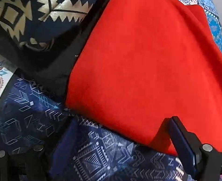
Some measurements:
In this photo, of the point at [60, 166] and the large red garment at [146, 61], the more distant one is the large red garment at [146, 61].
The range from the camera to the patchwork bed cover at [99, 164] is 0.105 m.
Along the camera's viewing axis, the point at [96, 123] is 0.122 m out.
